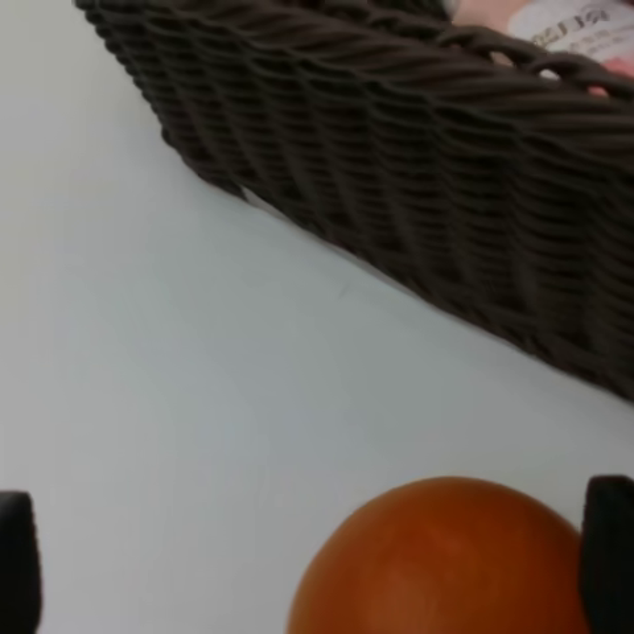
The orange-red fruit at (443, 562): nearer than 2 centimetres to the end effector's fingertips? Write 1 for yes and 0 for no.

0

